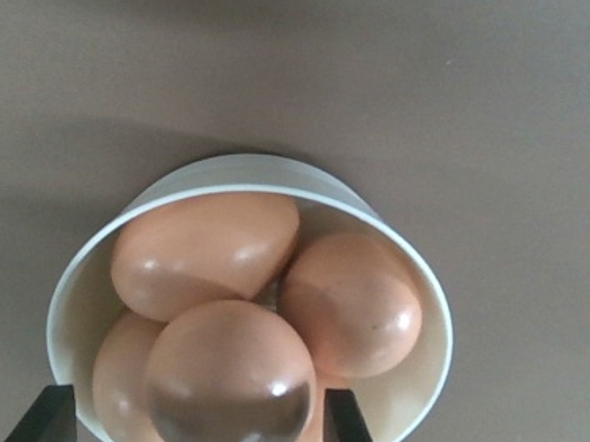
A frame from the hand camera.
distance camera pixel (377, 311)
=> 17.2 cm
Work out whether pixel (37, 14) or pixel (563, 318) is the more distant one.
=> pixel (563, 318)
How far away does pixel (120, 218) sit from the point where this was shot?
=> 15.5 cm
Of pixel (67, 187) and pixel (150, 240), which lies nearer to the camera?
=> pixel (150, 240)
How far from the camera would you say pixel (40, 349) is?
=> 23.1 cm
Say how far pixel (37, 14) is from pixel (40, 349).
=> 12.8 cm
